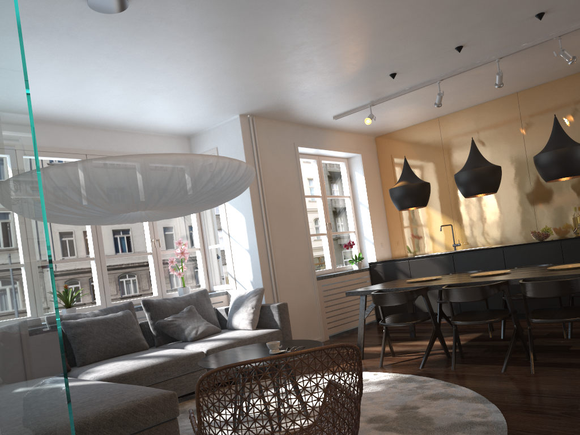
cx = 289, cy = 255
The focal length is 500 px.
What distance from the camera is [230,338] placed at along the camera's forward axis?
461cm

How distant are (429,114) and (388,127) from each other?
2.13 ft

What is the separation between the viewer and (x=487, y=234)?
22.2 feet

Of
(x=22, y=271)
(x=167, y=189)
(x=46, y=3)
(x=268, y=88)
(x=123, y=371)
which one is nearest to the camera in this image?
(x=22, y=271)

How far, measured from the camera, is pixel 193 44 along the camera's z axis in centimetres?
381

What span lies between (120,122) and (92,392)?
3.33 m

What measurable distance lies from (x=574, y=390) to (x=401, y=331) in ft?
10.3

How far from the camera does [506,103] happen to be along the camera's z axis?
6.45 meters

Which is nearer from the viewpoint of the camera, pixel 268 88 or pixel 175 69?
pixel 175 69

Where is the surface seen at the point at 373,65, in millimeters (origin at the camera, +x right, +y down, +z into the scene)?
(793, -1801, 4754)

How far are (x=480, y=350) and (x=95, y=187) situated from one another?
3.69m

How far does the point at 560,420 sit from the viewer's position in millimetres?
2698

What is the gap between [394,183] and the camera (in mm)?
7630

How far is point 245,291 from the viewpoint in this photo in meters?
5.25

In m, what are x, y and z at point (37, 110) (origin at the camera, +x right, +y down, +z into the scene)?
(-2.38, -1.36, 4.71)

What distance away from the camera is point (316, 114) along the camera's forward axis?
6.09 metres

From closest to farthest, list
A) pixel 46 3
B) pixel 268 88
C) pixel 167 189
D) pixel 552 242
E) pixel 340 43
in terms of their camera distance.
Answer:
pixel 167 189
pixel 46 3
pixel 340 43
pixel 268 88
pixel 552 242

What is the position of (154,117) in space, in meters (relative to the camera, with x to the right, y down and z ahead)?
(-1.46, -1.48, 5.38)

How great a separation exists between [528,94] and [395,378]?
14.2ft

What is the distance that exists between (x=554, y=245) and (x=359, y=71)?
2.91 m

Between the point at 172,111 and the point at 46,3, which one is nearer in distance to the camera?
the point at 46,3

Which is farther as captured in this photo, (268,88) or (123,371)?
(268,88)

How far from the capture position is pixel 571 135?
19.7 feet
